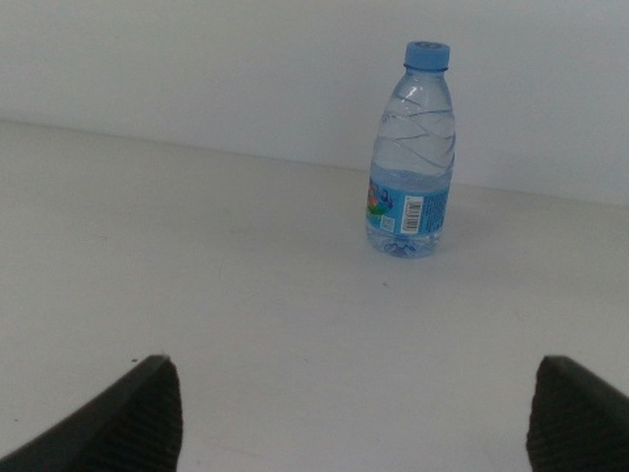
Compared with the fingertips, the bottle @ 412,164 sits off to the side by 56 millimeters right.
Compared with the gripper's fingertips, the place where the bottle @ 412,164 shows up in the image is higher.
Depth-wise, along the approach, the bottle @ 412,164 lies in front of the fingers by 346 millimeters.
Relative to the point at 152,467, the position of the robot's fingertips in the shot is higher.
